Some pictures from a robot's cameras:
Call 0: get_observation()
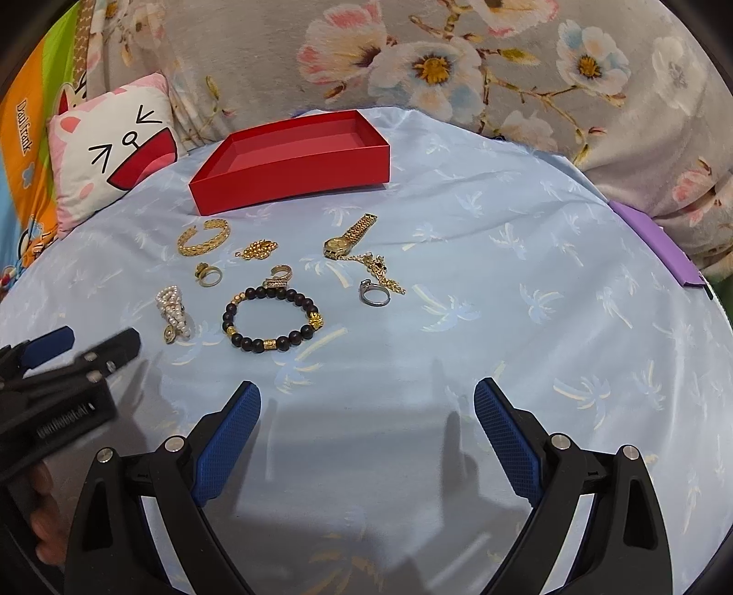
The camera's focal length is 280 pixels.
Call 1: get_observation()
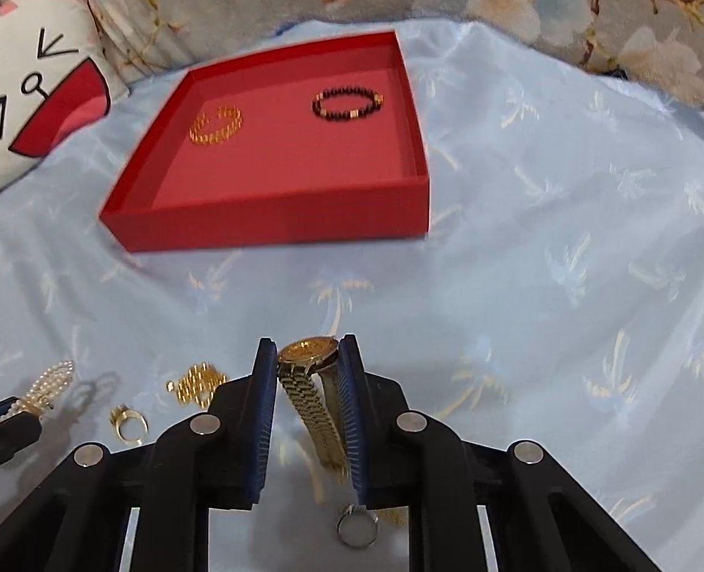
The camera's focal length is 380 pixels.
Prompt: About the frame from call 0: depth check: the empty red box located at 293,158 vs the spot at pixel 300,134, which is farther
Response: the spot at pixel 300,134

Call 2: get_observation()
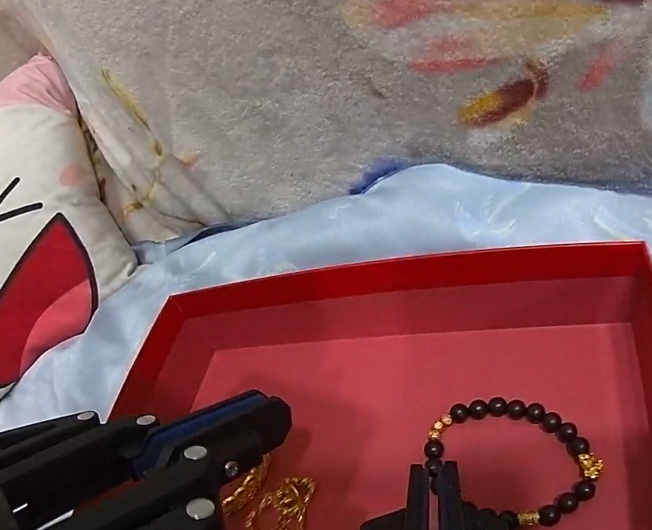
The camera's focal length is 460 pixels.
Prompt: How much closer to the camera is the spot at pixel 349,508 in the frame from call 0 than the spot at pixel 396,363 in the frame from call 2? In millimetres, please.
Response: 110 millimeters

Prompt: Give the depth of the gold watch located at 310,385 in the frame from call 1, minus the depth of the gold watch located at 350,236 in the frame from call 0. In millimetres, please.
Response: -131 millimeters

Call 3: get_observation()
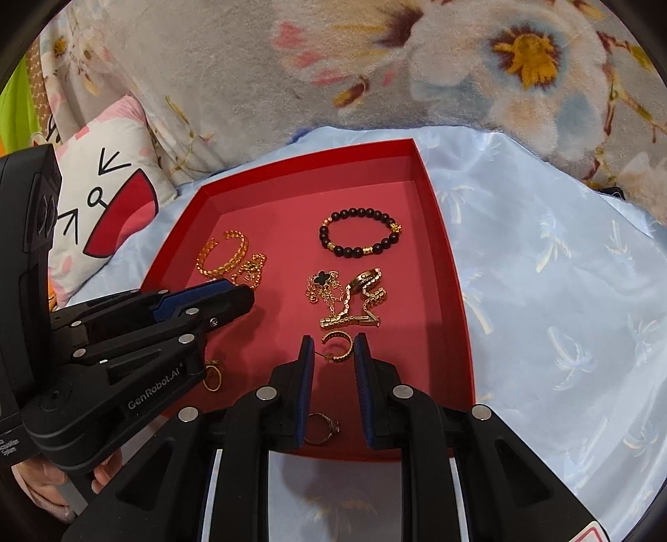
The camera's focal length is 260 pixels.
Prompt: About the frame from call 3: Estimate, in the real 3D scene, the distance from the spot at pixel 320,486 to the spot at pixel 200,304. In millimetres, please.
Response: 123 millimeters

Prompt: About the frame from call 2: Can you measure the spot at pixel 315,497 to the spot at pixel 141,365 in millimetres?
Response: 116 millimeters

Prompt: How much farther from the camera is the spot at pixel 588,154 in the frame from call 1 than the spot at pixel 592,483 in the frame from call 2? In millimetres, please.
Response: 142 millimeters

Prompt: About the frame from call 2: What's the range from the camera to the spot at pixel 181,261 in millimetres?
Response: 381 millimeters

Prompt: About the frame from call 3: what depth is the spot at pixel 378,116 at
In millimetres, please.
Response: 251 millimeters

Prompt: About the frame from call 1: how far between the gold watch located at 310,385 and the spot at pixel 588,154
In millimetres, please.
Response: 297 millimeters

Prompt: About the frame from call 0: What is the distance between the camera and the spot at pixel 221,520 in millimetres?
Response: 91 millimeters

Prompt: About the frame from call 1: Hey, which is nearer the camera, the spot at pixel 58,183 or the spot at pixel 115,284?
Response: the spot at pixel 115,284

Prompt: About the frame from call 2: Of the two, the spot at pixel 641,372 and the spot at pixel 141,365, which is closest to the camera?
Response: the spot at pixel 641,372

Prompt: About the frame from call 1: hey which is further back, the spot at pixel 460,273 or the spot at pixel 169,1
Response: the spot at pixel 169,1

